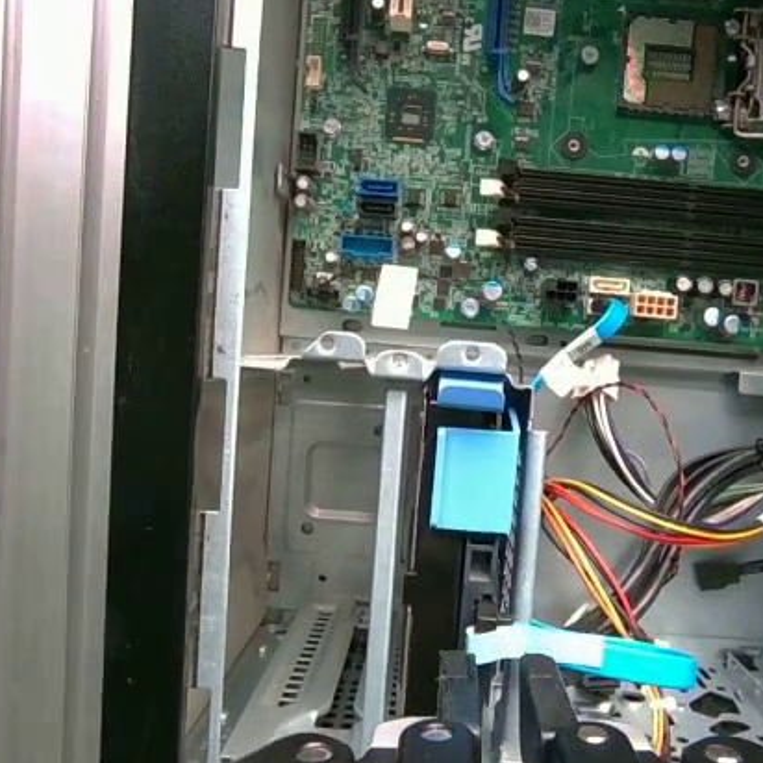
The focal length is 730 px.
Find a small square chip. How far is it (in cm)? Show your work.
Pixel: (408, 104)
Edge pixels: (408, 141), (412, 87)
Span in the image = sqrt((412 - 408)^2 + (141 - 87)^2) = 54 px
True span ≈ 2.3 cm
Distance from the camera = focal length * true span / span in the image = 730 * 2.3 / 54 = 31.1 cm
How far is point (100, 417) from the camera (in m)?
0.344
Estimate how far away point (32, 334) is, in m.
0.341
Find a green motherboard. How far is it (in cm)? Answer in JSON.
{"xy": [515, 137], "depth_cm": 31.8}
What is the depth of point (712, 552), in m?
0.348
